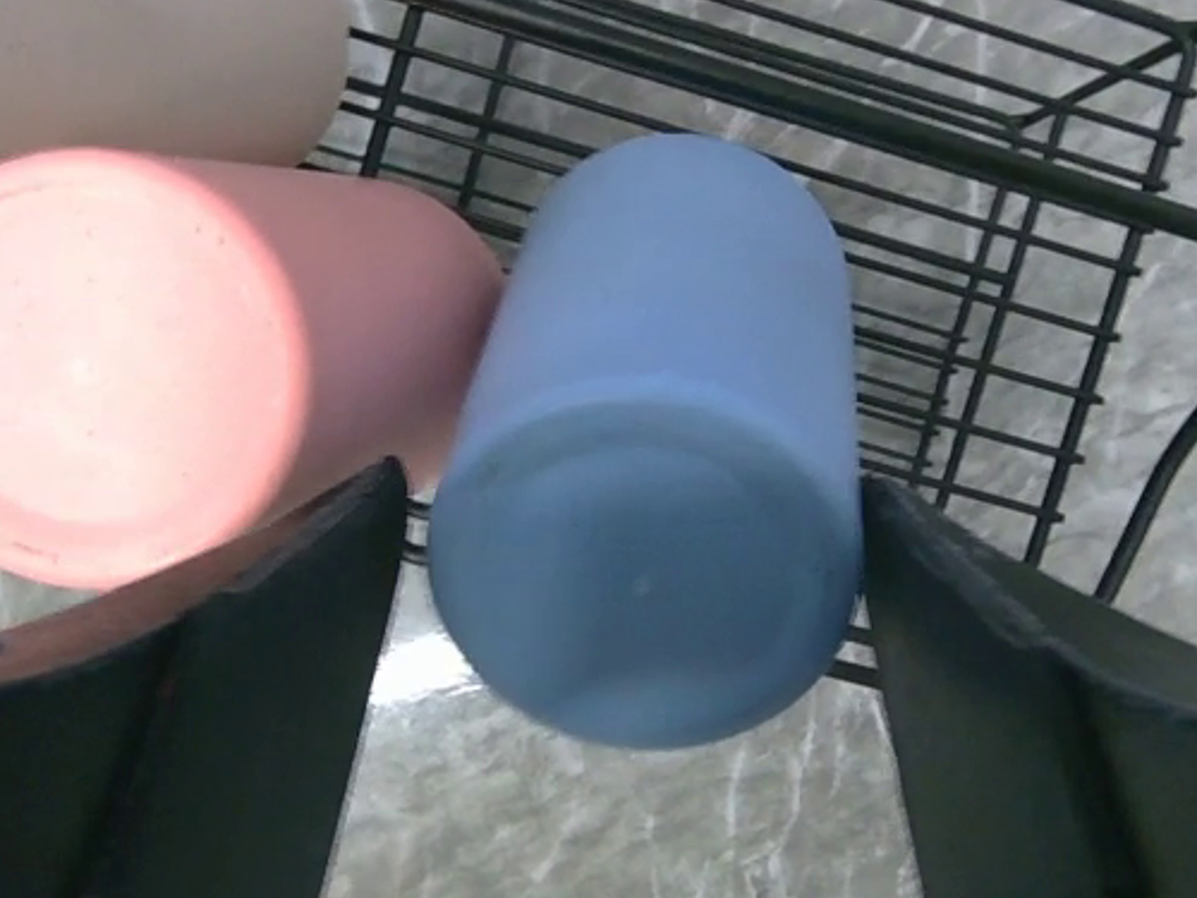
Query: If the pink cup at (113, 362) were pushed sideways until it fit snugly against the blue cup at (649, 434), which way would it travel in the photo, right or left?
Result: Right
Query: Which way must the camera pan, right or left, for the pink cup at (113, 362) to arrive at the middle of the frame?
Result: Left
